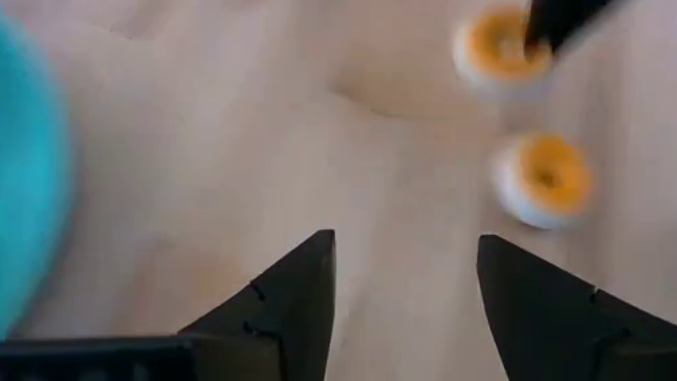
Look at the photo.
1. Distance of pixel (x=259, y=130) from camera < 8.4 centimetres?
Nope.
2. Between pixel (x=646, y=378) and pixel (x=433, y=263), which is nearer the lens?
pixel (x=646, y=378)
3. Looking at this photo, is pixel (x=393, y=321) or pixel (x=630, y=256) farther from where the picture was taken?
pixel (x=630, y=256)
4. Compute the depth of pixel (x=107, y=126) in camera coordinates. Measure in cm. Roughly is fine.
17
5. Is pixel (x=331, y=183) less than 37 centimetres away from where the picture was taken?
Yep.
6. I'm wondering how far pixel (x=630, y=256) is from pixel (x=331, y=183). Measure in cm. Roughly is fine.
15
